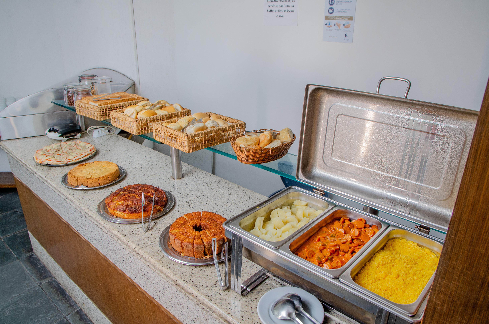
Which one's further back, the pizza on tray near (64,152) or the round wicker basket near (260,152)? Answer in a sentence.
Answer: In terms of distance to the camera, between the pizza on tray near (64,152) and the round wicker basket near (260,152) the larger belongs to the pizza on tray.
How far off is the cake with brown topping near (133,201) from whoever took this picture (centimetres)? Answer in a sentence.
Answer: From the lens, the cake with brown topping near (133,201) is about 149.9 cm away.
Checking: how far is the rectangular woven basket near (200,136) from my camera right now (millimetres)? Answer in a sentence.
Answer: In this image, the depth of the rectangular woven basket near (200,136) is roughly 1434 mm.
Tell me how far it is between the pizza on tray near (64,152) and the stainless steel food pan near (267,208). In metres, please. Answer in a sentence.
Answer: The vector from the pizza on tray near (64,152) to the stainless steel food pan near (267,208) has a length of 1.289 m.
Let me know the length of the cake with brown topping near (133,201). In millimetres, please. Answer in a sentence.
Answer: Along its longest axis, the cake with brown topping near (133,201) measures 229 mm.
